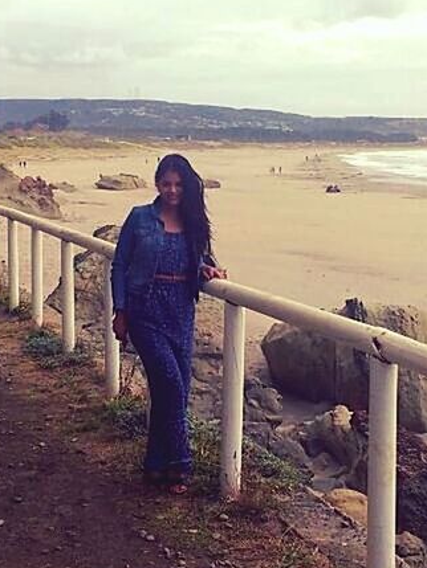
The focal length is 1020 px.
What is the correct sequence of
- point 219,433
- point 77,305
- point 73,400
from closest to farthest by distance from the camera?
point 219,433 < point 73,400 < point 77,305

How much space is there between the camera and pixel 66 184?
4713cm

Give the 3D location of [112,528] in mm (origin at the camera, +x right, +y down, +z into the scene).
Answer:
(-501, 1204, 5034)

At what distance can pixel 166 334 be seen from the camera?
17.8ft

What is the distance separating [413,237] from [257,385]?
58.3ft

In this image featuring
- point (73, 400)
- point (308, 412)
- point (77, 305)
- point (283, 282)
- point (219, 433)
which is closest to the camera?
point (219, 433)

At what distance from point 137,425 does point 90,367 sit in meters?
1.80

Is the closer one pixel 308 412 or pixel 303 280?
pixel 308 412

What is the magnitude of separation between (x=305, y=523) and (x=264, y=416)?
4428 mm

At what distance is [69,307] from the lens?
27.7ft

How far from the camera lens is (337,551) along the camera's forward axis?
15.6 ft

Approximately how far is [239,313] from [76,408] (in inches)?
93.0

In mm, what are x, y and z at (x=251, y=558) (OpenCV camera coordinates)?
(168, 1239, 4669)

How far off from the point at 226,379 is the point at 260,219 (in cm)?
2817

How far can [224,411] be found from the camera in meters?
5.20

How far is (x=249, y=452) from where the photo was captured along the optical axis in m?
6.00

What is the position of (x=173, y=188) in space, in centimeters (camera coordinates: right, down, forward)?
(-21, -50, 532)

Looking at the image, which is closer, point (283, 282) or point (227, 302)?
point (227, 302)

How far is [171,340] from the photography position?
17.9ft

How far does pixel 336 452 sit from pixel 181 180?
4.01 meters

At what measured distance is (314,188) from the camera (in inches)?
1937

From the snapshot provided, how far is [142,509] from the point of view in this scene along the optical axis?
17.3ft

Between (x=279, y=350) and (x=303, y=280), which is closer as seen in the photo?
(x=279, y=350)
